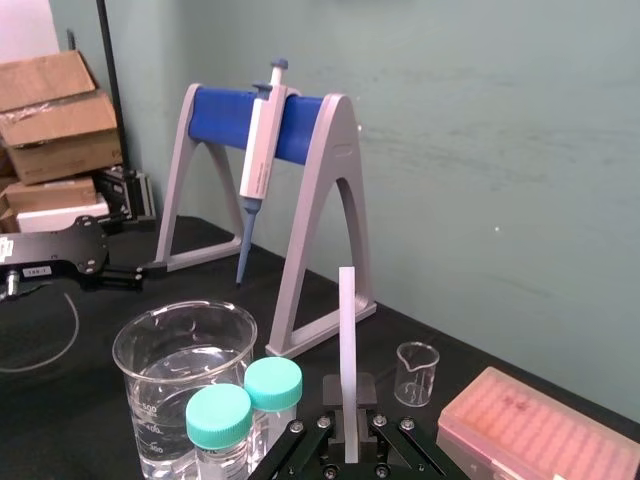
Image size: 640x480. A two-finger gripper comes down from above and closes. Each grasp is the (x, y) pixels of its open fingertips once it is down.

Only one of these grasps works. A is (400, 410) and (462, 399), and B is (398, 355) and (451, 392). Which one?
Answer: B

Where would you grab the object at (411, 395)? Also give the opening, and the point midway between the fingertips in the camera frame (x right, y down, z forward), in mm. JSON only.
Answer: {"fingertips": [[383, 371], [445, 386]], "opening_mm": 60, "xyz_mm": [87, 129, 381]}

